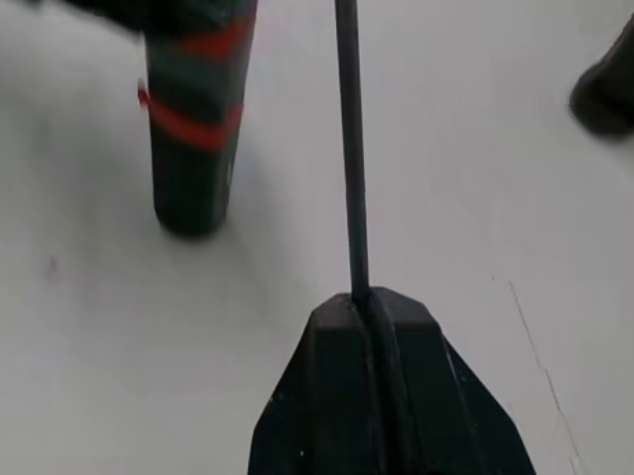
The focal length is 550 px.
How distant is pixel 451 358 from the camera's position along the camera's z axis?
73mm

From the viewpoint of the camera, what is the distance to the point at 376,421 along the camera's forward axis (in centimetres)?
6.3

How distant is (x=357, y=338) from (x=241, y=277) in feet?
0.62

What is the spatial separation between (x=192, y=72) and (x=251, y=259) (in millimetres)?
107

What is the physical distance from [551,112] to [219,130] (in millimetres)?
285

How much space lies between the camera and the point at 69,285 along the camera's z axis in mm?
236

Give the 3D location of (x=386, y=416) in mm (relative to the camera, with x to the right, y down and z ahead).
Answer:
(8, 22, 65)

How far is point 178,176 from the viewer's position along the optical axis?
0.23 metres

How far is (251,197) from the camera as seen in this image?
0.28 metres

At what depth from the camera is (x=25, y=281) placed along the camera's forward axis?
23.2 centimetres

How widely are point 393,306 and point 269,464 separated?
0.03 meters

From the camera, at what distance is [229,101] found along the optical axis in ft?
0.65

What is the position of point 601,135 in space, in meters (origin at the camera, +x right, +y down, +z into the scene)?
(0.206, -0.074, 0.398)

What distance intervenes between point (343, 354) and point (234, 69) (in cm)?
14.1

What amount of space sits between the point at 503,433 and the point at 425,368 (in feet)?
0.04

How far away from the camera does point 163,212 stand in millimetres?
252

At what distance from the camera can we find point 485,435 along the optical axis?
0.06 meters

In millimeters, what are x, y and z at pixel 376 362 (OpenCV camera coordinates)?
(8, 17, 72)
